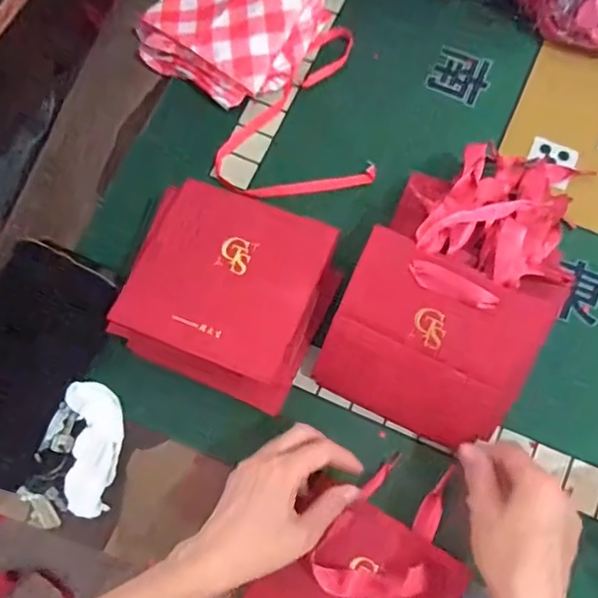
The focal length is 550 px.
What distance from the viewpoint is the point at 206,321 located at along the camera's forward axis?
42.6cm

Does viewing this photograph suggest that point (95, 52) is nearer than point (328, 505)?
No

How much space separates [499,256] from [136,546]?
36.6 centimetres

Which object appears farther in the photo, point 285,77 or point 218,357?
point 285,77

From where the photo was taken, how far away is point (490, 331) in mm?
396

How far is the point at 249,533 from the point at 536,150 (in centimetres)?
43.4

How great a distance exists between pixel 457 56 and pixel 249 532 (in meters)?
0.49

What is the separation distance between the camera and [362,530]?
0.41 meters

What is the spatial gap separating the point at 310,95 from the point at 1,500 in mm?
457

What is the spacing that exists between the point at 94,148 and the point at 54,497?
35.2 centimetres

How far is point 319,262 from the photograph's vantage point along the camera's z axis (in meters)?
0.44

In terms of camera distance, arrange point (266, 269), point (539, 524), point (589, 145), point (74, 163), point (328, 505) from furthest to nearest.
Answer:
point (74, 163), point (589, 145), point (266, 269), point (328, 505), point (539, 524)

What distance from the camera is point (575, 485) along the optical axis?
42.5 centimetres

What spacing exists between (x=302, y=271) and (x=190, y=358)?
0.363 ft

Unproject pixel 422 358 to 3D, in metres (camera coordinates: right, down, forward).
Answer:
(0.096, 0.047, 0.419)

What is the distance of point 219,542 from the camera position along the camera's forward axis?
1.170 ft

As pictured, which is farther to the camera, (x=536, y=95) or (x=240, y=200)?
(x=536, y=95)

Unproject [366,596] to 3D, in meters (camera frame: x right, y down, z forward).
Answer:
(0.052, 0.229, 0.397)

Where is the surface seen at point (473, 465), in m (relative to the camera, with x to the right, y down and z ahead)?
(0.128, 0.123, 0.386)

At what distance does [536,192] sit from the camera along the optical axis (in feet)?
1.60

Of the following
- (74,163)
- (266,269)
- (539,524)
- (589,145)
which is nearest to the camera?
(539,524)

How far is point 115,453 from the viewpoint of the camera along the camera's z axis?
0.45 m

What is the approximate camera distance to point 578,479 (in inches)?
16.82
